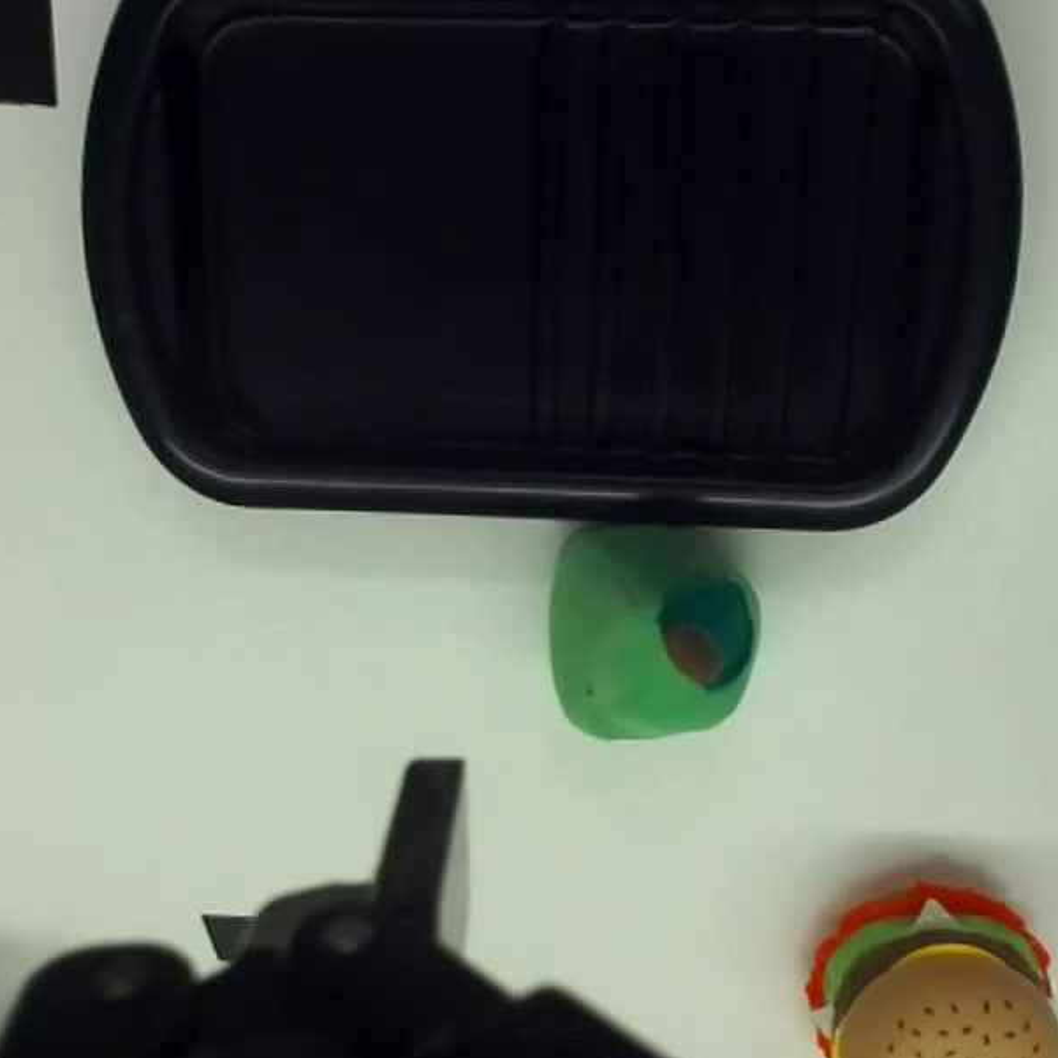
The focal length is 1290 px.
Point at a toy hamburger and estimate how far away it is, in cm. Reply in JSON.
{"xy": [926, 991], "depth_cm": 37.8}
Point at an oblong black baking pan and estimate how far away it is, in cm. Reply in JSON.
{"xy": [543, 257], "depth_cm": 38.2}
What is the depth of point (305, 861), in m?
0.443
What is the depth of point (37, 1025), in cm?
10.2
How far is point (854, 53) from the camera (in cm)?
35.8
